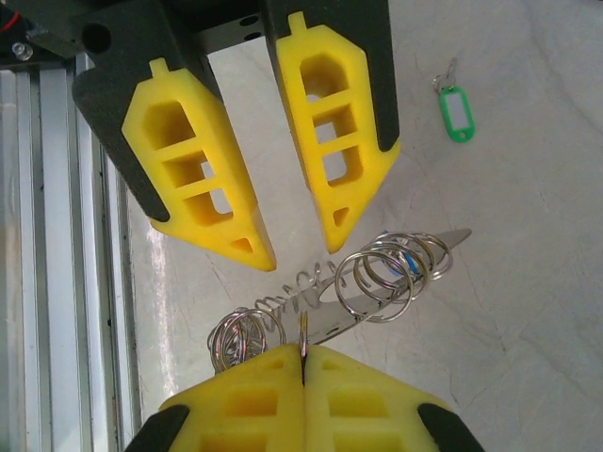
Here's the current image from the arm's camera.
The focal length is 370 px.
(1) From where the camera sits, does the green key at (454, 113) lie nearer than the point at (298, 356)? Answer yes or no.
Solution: no
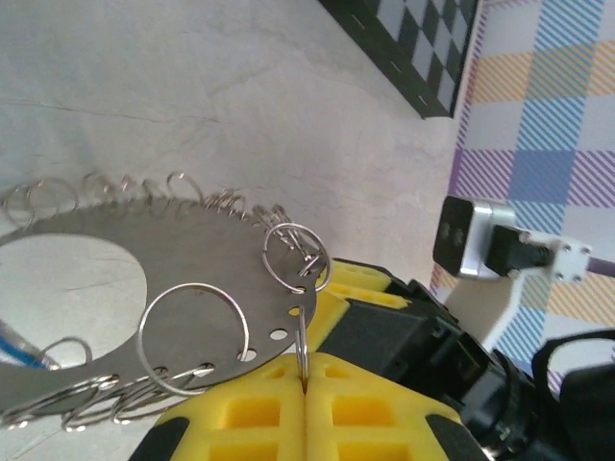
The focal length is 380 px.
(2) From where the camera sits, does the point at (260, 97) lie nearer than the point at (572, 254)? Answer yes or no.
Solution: no
